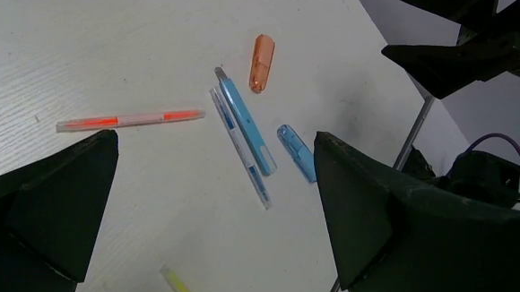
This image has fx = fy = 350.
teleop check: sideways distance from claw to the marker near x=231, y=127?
1 centimeter to the right

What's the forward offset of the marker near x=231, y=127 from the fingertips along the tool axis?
~15 centimeters

